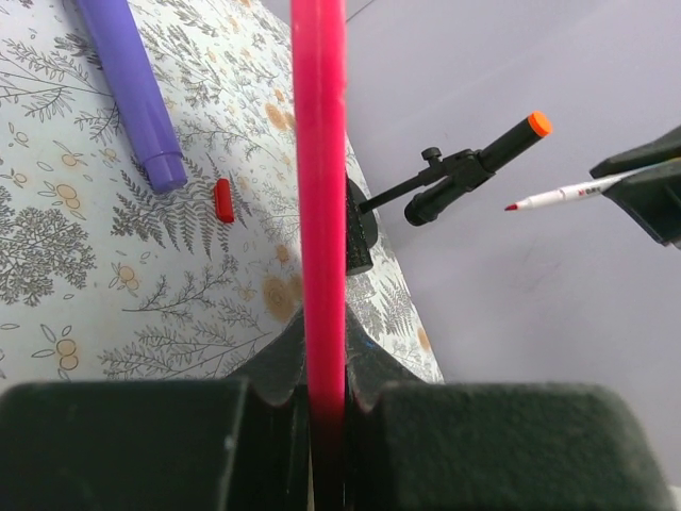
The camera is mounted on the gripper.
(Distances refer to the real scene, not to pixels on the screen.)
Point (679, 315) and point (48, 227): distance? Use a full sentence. The distance from point (679, 315) to point (48, 227) is 747 mm.
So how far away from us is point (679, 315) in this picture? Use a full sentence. Along the camera's viewing axis, point (679, 315) is 584 mm out.
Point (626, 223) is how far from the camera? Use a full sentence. In this image, the depth of point (626, 223) is roughly 610 mm.
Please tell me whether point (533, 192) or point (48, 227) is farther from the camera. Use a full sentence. Between point (533, 192) and point (48, 227), the one lying at greater depth is point (533, 192).
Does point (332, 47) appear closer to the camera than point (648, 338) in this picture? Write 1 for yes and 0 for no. 1
